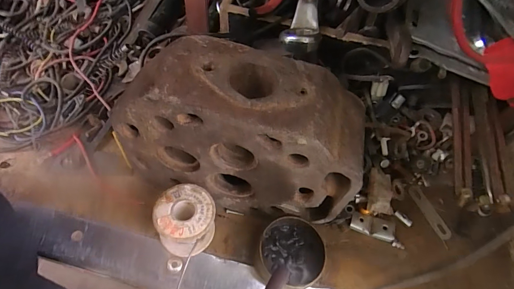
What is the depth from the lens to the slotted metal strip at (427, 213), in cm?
34.5
